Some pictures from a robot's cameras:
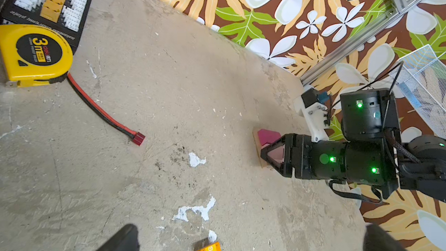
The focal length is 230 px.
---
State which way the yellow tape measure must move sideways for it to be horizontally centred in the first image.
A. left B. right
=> B
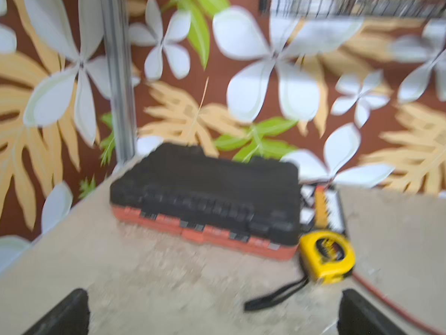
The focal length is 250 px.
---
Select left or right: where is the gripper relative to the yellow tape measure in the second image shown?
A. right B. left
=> B
